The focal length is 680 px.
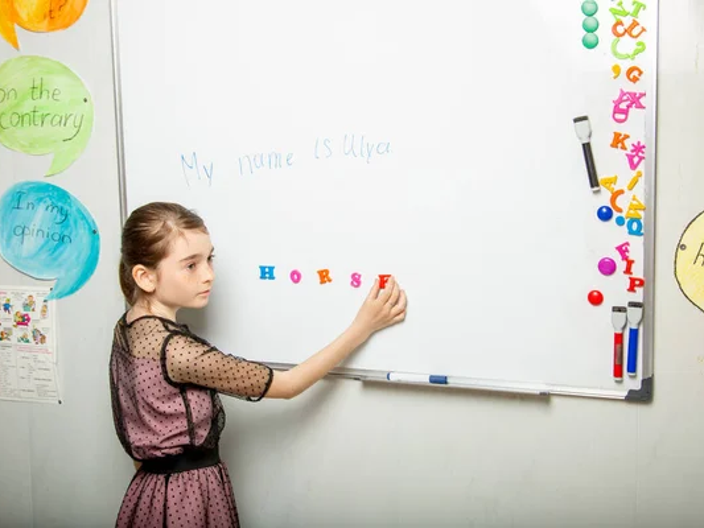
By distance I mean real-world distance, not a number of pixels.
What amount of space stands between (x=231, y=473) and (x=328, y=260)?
57 centimetres

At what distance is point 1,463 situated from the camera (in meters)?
1.83

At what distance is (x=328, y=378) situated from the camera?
4.98 feet

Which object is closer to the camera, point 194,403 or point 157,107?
point 194,403

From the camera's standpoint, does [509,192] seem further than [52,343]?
No

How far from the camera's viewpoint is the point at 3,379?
1.79 m

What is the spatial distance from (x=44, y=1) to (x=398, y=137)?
94 centimetres

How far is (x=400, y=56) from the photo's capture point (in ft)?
4.51

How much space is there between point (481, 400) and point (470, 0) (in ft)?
2.63

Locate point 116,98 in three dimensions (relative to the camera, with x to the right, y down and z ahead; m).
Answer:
(-0.55, -0.38, 1.59)

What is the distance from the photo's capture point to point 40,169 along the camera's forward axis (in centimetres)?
169

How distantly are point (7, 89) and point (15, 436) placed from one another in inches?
35.4

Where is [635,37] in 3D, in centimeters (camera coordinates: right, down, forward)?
(51, -41, 124)

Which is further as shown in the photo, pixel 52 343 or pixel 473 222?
pixel 52 343

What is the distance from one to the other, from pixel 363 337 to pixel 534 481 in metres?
0.46

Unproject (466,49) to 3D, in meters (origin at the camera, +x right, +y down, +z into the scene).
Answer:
(0.22, -0.42, 1.34)

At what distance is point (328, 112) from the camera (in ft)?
4.70

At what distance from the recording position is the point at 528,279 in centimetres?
134

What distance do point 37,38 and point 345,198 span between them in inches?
34.4

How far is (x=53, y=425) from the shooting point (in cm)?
178

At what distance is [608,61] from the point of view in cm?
126
